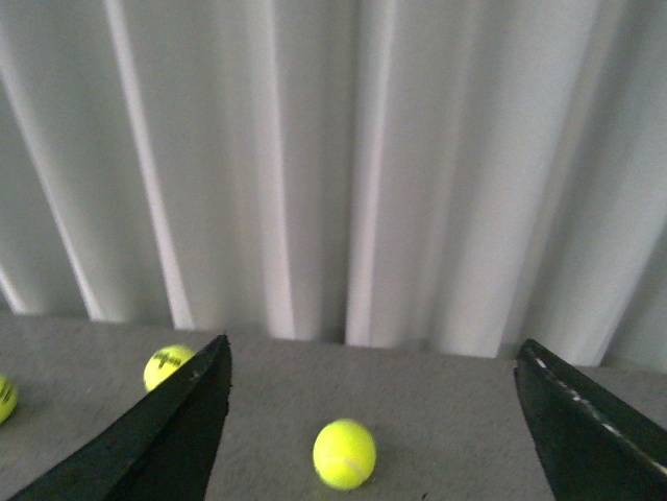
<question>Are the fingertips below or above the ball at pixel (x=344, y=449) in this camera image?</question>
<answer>above</answer>
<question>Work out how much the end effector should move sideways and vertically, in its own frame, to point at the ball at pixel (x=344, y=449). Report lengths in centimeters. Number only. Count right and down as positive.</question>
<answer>[0.2, 31.7]</answer>
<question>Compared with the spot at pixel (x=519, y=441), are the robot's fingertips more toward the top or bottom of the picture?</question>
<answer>top</answer>
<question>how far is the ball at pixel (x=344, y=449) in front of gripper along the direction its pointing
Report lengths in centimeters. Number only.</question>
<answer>19.4</answer>
